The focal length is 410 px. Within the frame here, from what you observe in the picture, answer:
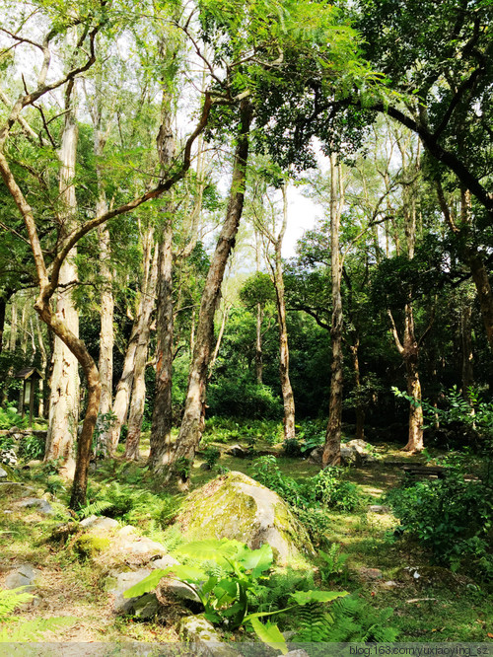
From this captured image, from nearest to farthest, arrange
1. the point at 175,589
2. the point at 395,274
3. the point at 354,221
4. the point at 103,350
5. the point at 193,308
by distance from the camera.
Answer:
the point at 175,589 → the point at 395,274 → the point at 103,350 → the point at 354,221 → the point at 193,308

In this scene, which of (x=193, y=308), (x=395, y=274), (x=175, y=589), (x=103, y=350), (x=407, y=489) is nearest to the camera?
(x=175, y=589)

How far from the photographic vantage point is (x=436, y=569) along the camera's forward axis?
4.41 metres

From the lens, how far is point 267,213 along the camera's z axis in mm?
17109

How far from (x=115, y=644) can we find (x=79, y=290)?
5154mm

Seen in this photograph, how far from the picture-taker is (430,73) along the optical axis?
304 inches

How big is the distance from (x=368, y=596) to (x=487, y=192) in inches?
329

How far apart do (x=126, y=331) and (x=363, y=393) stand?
12.7m

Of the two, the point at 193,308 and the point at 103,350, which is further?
the point at 193,308

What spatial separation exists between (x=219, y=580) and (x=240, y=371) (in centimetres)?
2212

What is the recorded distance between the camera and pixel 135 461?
474 inches

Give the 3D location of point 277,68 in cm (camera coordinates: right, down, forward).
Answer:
(44, -370, 582)

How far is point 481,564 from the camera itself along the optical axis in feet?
13.7

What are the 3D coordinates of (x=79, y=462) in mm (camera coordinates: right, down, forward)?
(-2081, 1663, 5090)

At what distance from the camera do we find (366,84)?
548cm

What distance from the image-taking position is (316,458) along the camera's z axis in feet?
45.4

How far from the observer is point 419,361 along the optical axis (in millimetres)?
20328

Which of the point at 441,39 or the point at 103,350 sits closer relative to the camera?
the point at 441,39

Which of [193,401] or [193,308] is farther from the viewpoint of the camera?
[193,308]

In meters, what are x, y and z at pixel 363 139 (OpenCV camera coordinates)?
(2.46, -3.98, 8.61)

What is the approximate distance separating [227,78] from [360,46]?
3.27m

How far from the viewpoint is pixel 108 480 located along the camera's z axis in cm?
801

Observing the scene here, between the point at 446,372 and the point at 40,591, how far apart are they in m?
21.0
